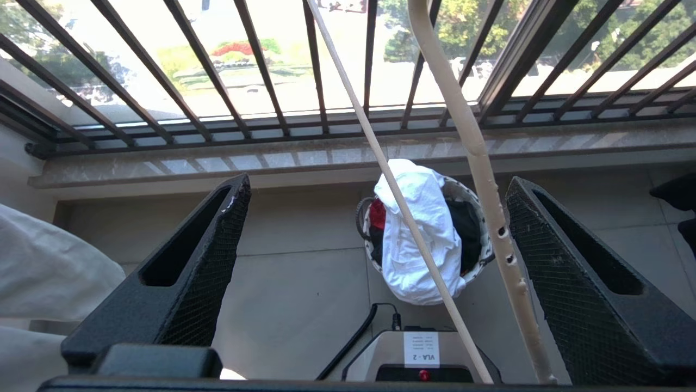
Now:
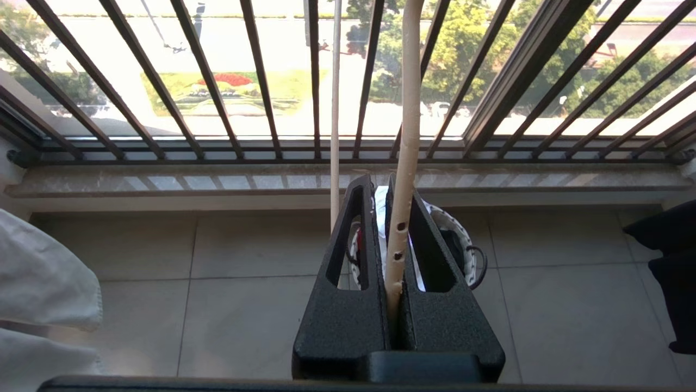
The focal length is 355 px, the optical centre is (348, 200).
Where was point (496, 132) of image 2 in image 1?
[514, 93]
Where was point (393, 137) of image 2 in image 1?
[403, 107]
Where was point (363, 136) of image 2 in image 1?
[371, 107]
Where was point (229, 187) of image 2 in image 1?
[242, 167]
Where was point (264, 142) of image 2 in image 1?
[269, 120]
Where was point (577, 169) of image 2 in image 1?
[604, 129]
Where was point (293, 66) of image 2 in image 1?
[290, 40]
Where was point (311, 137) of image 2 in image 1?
[317, 111]
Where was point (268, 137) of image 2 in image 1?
[273, 114]
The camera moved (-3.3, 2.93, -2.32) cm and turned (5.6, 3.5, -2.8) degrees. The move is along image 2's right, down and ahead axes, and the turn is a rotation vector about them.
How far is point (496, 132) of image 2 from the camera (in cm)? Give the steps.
In image 1: (514, 93)
Lens distortion: small
Corrected for the turn = (514, 93) rotated by (-5.6, -3.5, 2.8) degrees = (489, 139)
Shift in x = 489 - 496 = -7 px, too small to triangulate
Estimated depth ≈ 113.9 cm
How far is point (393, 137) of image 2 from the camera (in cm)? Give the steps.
In image 1: (403, 107)
Lens distortion: small
Corrected for the turn = (403, 107) rotated by (-5.6, -3.5, 2.8) degrees = (384, 146)
Shift in x = 384 - 393 = -9 px, too small to triangulate
Estimated depth ≈ 113.5 cm
